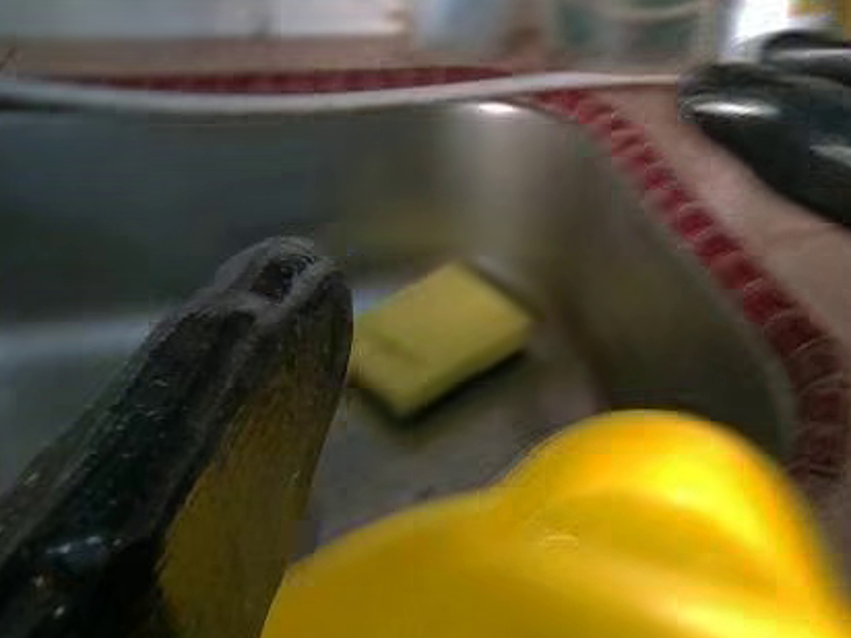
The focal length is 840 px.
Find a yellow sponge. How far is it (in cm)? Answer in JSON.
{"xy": [447, 327], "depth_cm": 48.3}
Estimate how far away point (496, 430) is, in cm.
45.5
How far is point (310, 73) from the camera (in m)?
0.463
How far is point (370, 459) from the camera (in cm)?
43.1
